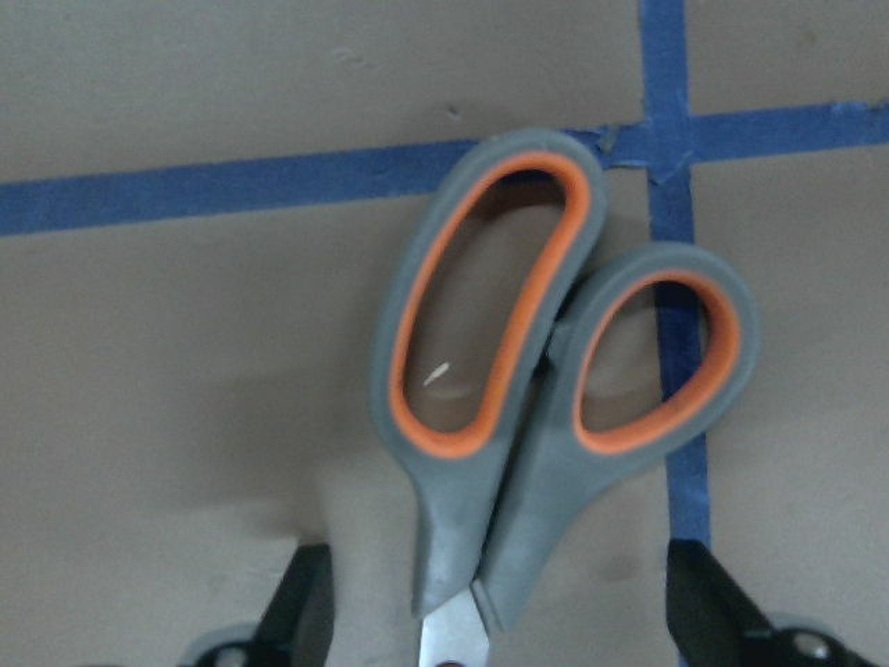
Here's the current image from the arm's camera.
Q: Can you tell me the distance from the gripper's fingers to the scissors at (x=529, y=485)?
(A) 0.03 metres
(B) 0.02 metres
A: (A) 0.03 metres
